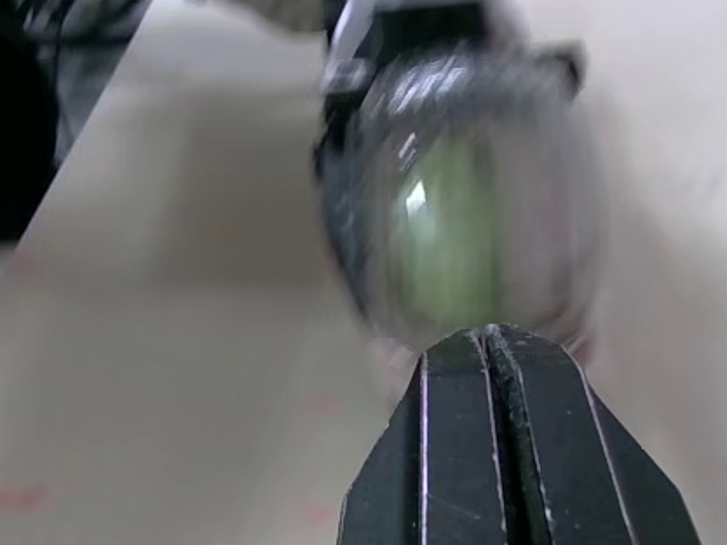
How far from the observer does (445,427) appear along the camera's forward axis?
6.7 centimetres

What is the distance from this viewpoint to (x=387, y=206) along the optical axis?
0.133m

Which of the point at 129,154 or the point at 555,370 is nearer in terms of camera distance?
the point at 555,370

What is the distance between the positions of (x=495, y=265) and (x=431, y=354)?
0.152ft

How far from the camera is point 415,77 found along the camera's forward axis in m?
0.139

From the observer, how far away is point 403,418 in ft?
0.231

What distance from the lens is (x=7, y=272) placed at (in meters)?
0.256

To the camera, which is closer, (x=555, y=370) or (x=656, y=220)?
(x=555, y=370)

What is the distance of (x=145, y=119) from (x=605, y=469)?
296 millimetres

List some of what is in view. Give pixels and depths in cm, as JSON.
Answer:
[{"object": "soap case", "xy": [459, 215], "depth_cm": 12.4}]

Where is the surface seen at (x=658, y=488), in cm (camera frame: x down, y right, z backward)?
(2.1, 2.8, -6.2)

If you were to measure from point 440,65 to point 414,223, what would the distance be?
3.6cm

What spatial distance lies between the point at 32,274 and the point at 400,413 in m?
0.220

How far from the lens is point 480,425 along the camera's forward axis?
67 mm

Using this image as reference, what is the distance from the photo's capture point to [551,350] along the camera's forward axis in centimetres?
7.9

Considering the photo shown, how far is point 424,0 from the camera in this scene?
0.197 meters

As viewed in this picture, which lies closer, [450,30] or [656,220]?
[450,30]

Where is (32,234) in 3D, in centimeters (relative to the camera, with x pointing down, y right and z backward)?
(-1.4, -12.5, -26.9)
